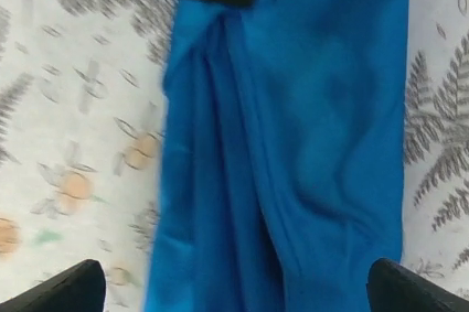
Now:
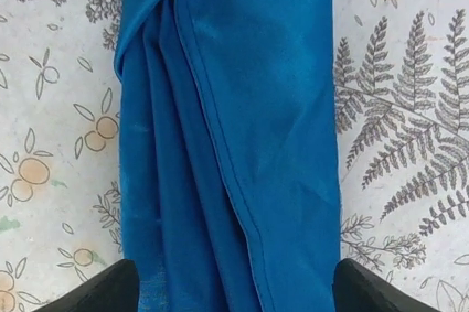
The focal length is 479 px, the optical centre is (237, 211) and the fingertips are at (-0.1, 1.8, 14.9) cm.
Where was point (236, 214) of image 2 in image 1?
[274, 246]
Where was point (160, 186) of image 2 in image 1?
[195, 209]
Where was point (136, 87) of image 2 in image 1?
[181, 104]
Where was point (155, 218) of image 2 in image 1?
[186, 242]
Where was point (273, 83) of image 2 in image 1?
[330, 104]
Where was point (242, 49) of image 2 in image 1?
[299, 66]
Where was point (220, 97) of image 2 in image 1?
[268, 118]
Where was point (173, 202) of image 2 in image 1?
[206, 226]
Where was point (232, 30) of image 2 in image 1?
[290, 46]
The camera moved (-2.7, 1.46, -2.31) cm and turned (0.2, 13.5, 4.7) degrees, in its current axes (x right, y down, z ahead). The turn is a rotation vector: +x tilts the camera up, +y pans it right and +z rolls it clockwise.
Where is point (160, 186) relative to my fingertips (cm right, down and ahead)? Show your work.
Match in image 1: (195, 209)
Lens distortion: small
Corrected for the turn = (195, 209) rotated by (-0.2, -13.5, -4.7) degrees = (77, 219)
Disparity in x = 77 - 160 = -83 px
Pixels from centre = 77 - 237 = -160 px
Depth = (focal length · move right - pixels from centre · move ahead) / disparity = (479 · (-2.7) - (-160) · (-2.31)) / (-83) = (-1293.3 - 369.6) / (-83) = -1662.9 / (-83) = 20.0 cm
Right of the camera = (x - centre x) · depth / focal length = (160 - 237) · 20.0 / 479 = -3.2 cm
Down from the camera = (y - centre y) · depth / focal length = (186 - 211) · 20.0 / 479 = -1.0 cm
Offset = (right, down, depth) - fingertips = (-3.2, -1.0, 20.0) - (-0.1, 1.8, 14.9) = (-3.1, -2.8, 5.1) cm
Between the fingers? no
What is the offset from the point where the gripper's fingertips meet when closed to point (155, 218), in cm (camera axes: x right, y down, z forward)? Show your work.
Match in image 1: (186, 242)
Lens distortion: small
Corrected for the turn = (186, 242) rotated by (-0.2, -13.5, -4.7) degrees = (70, 255)
Disparity in x = 70 - 155 = -85 px
Pixels from centre = 70 - 237 = -167 px
Depth = (focal length · move right - pixels from centre · move ahead) / disparity = (479 · (-2.7) - (-167) · (-2.31)) / (-85) = (-1293.3 - 385.77) / (-85) = -1679.07 / (-85) = 19.8 cm
Right of the camera = (x - centre x) · depth / focal length = (155 - 237) · 19.8 / 479 = -3.4 cm
Down from the camera = (y - centre y) · depth / focal length = (218 - 211) · 19.8 / 479 = 0.3 cm
Offset = (right, down, depth) - fingertips = (-3.4, 0.3, 19.8) - (-0.1, 1.8, 14.9) = (-3.3, -1.5, 4.9) cm
Between the fingers? no
